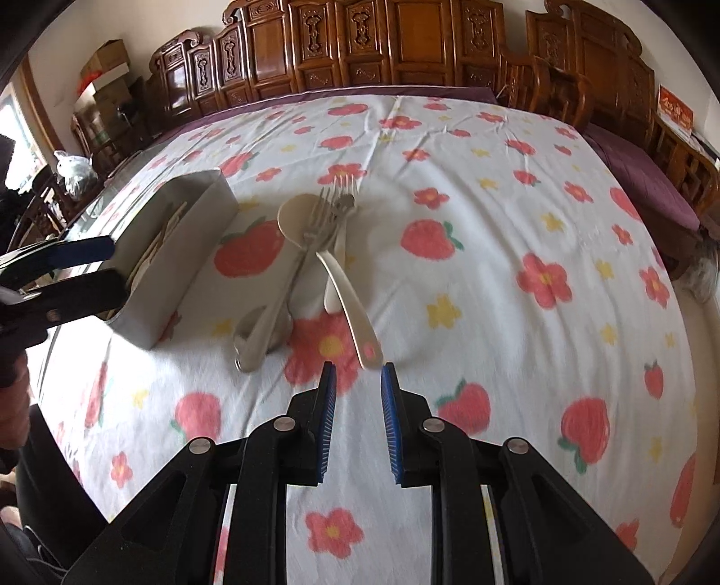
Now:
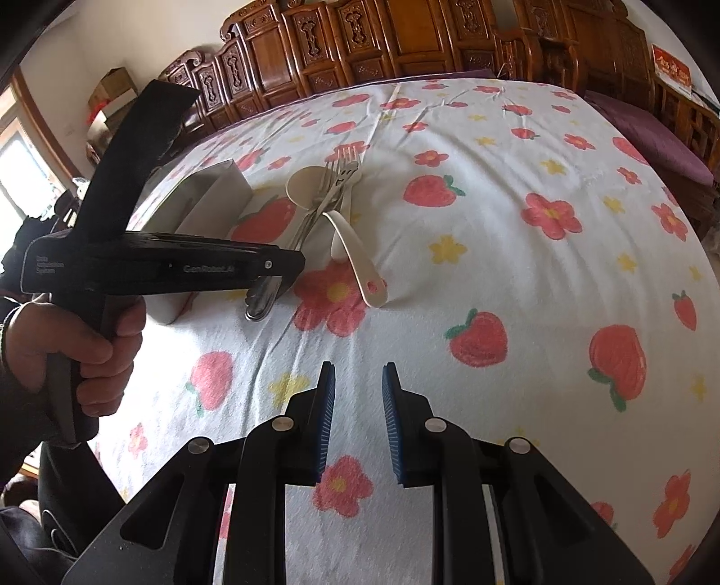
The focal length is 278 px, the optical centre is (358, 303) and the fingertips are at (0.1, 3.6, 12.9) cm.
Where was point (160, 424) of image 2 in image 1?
[145, 456]
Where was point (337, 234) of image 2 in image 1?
[332, 283]
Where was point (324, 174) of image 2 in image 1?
[317, 205]
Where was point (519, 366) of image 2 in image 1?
[498, 435]
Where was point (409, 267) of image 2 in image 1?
[405, 328]
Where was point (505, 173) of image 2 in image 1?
[505, 226]
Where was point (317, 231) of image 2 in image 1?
[309, 272]
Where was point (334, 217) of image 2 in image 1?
[328, 261]
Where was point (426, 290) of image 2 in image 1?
[420, 355]
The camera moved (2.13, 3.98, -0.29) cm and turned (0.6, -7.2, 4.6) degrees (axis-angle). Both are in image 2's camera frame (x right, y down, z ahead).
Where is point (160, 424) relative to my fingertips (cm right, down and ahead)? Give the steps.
Match in image 1: (145, 456)
Lens distortion: too large to triangulate
Depth ~ 17.1 cm
Right of the camera ~ -16.4 cm
Down from the camera ~ 10.0 cm
Offset = (right, down, depth) - fingertips = (-16.4, 10.0, 17.1) - (0.1, 3.6, 12.9) = (-16.5, 6.4, 4.2) cm
Would closing now pinch that exact spot? no
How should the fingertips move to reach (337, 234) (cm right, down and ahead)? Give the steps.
Match in image 1: (332, 283)
Lens distortion: small
Corrected for the turn = (332, 283) rotated by (-0.6, 7.2, -4.6) degrees = (366, 287)
Disparity in y = 287 - 234 = 53 px
Pixels from centre = 287 - 303 = -16 px
Depth = (focal length * move down - pixels from centre * move ahead) / disparity = (278 * 3.98 - (-16) * (-0.29)) / 53 = (1106.44 - 4.64) / 53 = 1101.8 / 53 = 20.8 cm
Right of the camera = (x - centre x) * depth / focal length = (337 - 358) * 20.8 / 278 = -1.6 cm
Down from the camera = (y - centre y) * depth / focal length = (234 - 303) * 20.8 / 278 = -5.2 cm
Offset = (right, down, depth) - fingertips = (-1.6, -5.2, 20.8) - (0.1, 3.6, 12.9) = (-1.7, -8.8, 7.9) cm
Would closing now pinch that exact spot? no
